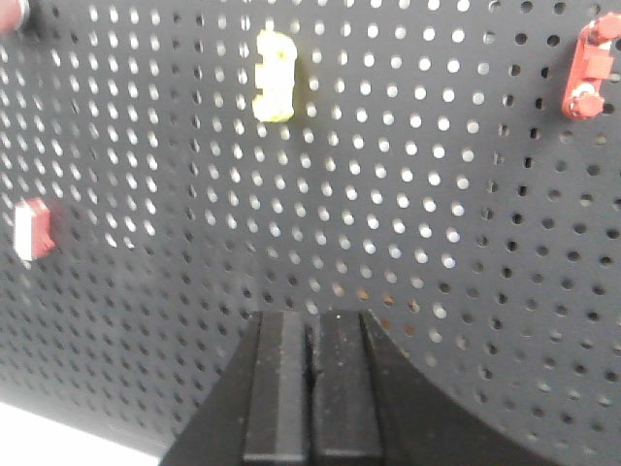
<question>I'd like to know the width of the yellow switch at pixel <273, 75>. Measure in mm. Answer in JSON.</question>
<answer>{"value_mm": 23}</answer>
<question>How far does the yellow switch at pixel <273, 75> lie from the point of view of this shot, in mm? Answer in JSON.</question>
<answer>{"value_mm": 276}</answer>
<question>Before I go further, how long is the yellow switch at pixel <273, 75>, in mm? Answer in JSON.</question>
<answer>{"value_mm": 53}</answer>
